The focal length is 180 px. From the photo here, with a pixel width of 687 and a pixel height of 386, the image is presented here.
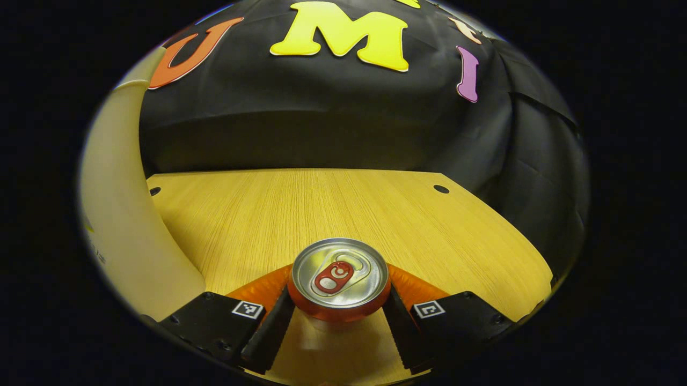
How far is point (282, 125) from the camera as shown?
1.130 feet

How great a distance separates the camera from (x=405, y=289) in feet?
0.318

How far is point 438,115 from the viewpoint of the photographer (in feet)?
1.410

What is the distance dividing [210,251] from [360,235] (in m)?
0.232

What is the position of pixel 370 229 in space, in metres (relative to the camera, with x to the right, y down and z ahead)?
(0.044, 0.059, 0.272)

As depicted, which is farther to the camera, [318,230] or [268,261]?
[318,230]

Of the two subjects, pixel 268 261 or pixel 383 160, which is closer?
pixel 268 261

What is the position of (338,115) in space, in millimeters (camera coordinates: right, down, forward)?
(-10, -223, 367)

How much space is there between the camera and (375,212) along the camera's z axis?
31.5 centimetres

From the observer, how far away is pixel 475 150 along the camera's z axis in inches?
19.52

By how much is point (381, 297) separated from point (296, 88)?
1.390 ft

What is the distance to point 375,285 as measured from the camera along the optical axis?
92 millimetres

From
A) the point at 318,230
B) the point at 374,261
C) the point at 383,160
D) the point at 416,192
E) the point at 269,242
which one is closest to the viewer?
the point at 374,261

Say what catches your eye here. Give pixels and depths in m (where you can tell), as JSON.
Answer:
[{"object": "white plastic desktop bin", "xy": [121, 231]}, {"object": "light wooden desk", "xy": [333, 209], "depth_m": 0.309}, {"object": "red aluminium pop can", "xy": [338, 281], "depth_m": 0.092}]

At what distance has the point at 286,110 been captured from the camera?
323 mm

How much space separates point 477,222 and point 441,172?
0.310 m

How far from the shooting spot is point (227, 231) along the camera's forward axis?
0.727 ft
